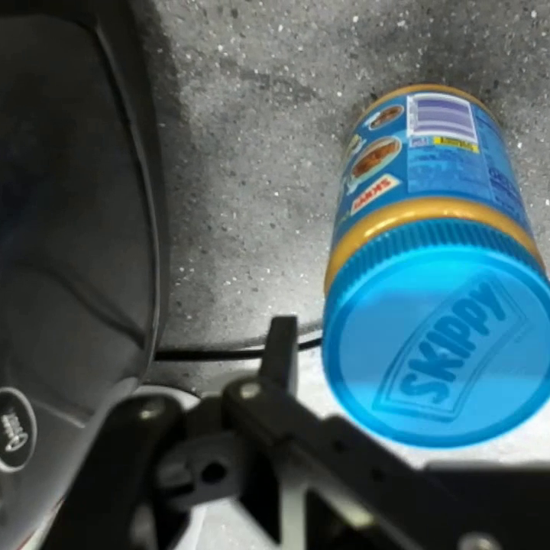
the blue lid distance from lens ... 0.165 metres.
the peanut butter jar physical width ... 0.069 metres.
